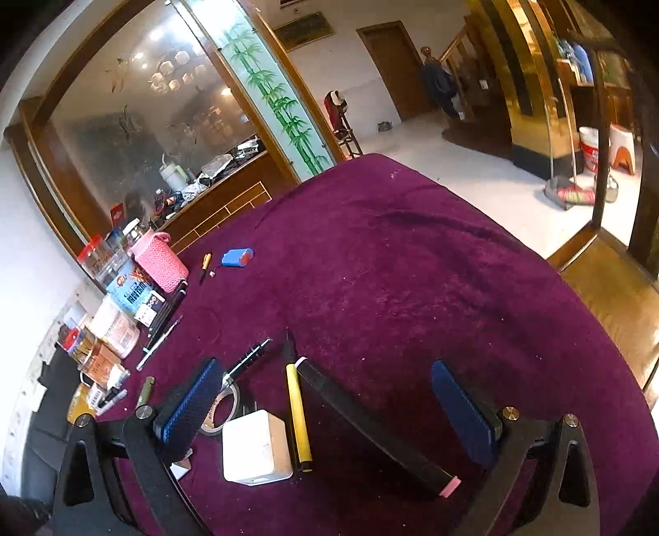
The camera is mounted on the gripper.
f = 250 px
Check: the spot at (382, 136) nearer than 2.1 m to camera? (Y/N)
N

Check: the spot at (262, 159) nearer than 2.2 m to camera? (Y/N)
Y

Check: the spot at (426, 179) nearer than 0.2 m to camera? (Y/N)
N

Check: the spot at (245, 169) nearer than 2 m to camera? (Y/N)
Y

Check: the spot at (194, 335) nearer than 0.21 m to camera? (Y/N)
N

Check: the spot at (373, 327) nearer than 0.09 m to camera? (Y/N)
N

